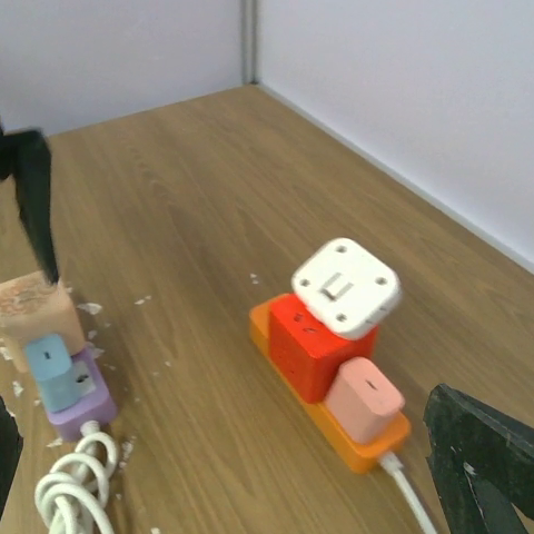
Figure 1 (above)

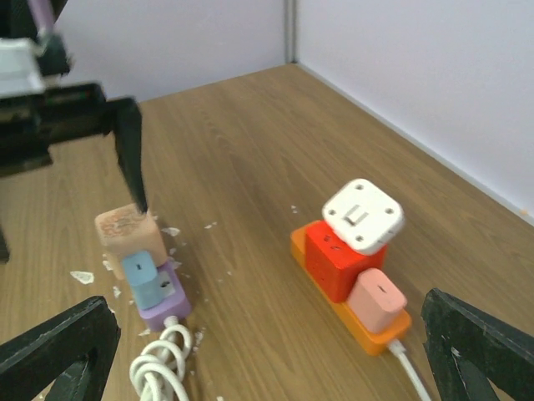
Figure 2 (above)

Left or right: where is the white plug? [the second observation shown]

right

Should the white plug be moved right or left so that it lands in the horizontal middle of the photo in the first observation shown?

left

